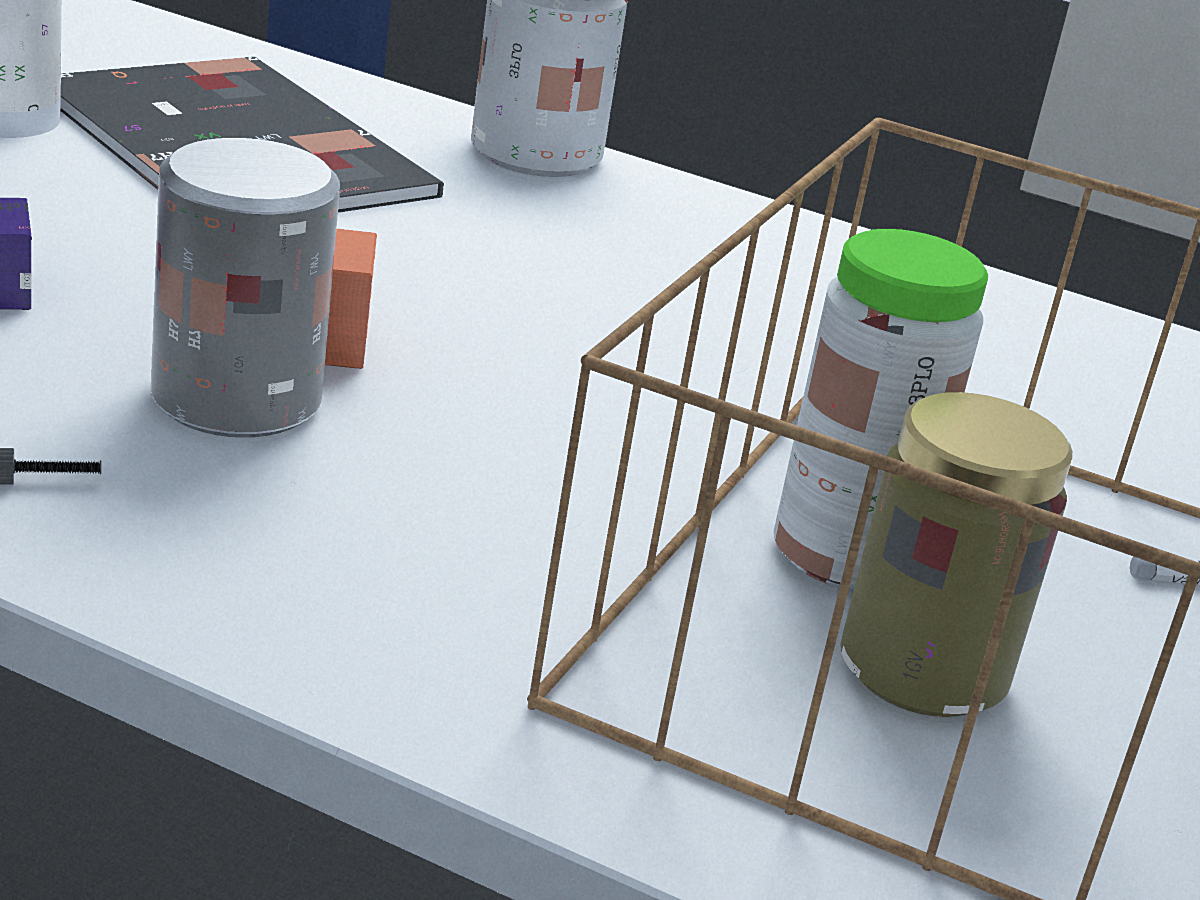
The can at pixel [242, 285] is how far from the spot at pixel [135, 9]? About 23.2 in.
Please verify whether the lens is less than 100 in from the book at pixel [236, 107]. Yes.
Guess how far the spot at pixel [721, 614] is from the lens. About 30.1 in.
For this image, determine the depth of the can at pixel [242, 285]. About 31.2 in.
I'd like the distance from the camera to the jar at pixel [871, 376]. About 29.3 in.
Let me know the depth of the spot at pixel [757, 623]. About 30.1 in.
Give the depth of the spot at pixel [784, 445] relative to the camera. About 35.3 in.
